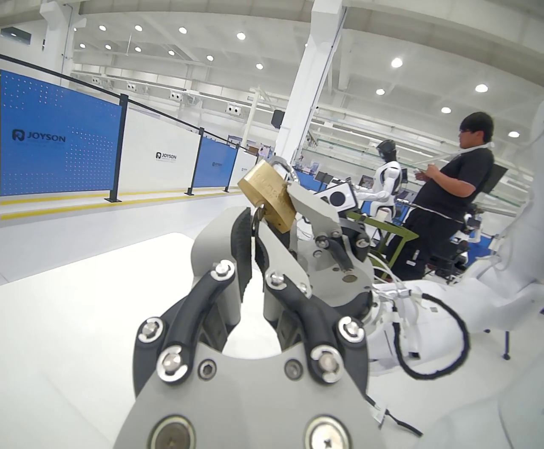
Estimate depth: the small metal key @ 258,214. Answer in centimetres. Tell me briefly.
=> Roughly 16 cm.
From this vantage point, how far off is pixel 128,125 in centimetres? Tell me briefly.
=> I'd say 214 cm.
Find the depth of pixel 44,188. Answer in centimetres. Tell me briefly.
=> Estimated at 163 cm.
